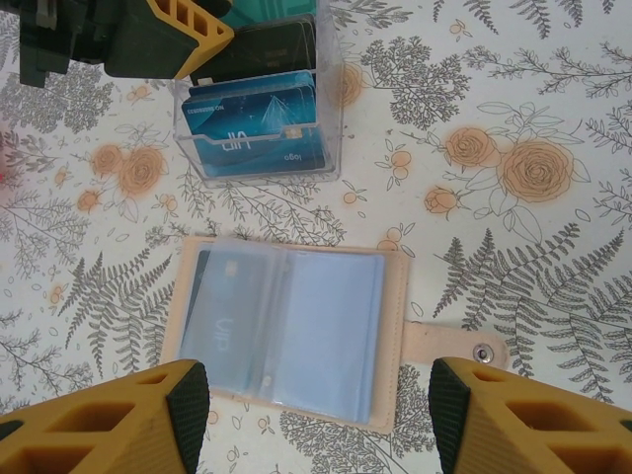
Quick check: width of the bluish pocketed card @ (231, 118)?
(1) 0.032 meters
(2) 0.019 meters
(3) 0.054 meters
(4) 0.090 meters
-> (3)
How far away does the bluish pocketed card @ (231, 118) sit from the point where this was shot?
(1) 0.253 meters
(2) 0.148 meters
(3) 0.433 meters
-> (1)
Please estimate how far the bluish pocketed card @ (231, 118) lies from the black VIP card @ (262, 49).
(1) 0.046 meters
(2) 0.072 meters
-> (1)
